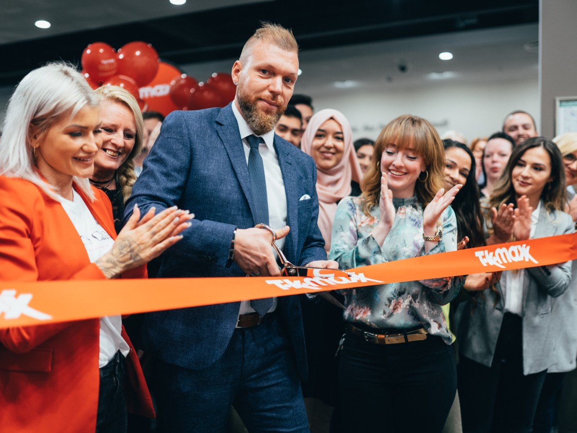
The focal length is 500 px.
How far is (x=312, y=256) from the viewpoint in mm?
1905

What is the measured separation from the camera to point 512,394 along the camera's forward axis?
8.60 ft

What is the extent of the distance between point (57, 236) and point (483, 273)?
6.67 feet

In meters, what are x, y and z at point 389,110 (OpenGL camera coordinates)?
(2.41, 2.52, -11.84)

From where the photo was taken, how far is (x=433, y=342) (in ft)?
6.64

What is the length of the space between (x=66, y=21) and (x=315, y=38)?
12.7 feet

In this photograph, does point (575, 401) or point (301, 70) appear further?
point (301, 70)

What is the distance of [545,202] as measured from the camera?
279cm

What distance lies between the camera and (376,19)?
7648mm

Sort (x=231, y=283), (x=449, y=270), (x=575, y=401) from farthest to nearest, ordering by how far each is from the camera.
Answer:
(x=575, y=401), (x=449, y=270), (x=231, y=283)

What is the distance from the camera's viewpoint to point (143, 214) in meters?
1.55

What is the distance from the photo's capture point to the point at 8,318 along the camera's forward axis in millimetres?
1091

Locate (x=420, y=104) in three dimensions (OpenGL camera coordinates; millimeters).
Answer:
(3063, 2603, -11481)

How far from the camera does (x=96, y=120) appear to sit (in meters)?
1.43

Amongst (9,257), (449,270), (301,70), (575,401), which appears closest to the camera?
(9,257)

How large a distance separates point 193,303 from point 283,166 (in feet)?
2.36

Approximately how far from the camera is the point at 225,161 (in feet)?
5.56

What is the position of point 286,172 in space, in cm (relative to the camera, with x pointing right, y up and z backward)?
(-1, 16, -185)

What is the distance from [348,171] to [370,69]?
25.0 ft

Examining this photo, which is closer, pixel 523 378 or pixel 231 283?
pixel 231 283

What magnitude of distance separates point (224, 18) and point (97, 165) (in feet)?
22.1

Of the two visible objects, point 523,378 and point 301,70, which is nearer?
point 523,378

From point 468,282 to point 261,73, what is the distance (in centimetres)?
154
